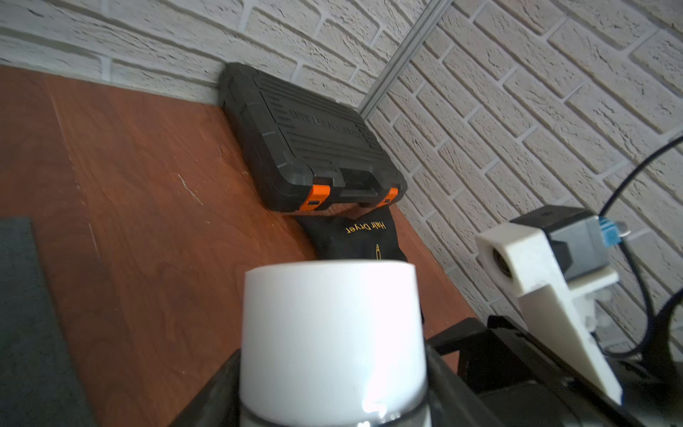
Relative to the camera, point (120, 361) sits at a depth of 18.9 cm.
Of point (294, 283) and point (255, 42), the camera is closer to point (294, 283).
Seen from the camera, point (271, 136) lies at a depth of 35.5 cm.
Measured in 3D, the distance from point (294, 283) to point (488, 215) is 65.8 cm.
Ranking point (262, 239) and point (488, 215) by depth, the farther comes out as point (488, 215).
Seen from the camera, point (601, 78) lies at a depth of 45.3 cm.
